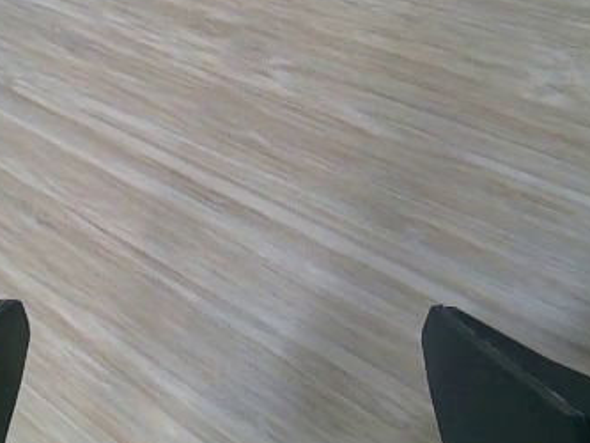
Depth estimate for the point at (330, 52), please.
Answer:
20.5 cm
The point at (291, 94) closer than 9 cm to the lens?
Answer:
no
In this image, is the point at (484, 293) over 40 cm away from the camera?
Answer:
no
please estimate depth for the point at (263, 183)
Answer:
20.7 cm
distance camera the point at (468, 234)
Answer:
18.0 cm
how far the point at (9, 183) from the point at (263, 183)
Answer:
10.5 cm
